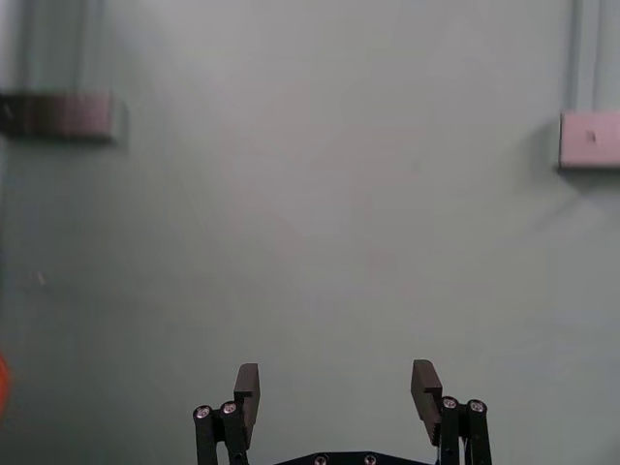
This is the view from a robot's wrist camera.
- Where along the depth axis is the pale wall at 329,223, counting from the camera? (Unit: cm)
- Maybe 70.7 cm.
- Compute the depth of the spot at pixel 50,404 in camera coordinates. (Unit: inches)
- I'd say 30.8 in.
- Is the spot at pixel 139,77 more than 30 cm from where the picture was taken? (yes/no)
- Yes
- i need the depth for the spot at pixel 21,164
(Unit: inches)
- Around 31.8 in.
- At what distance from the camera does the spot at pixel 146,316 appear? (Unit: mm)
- Roughly 756 mm.
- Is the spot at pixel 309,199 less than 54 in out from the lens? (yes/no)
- Yes
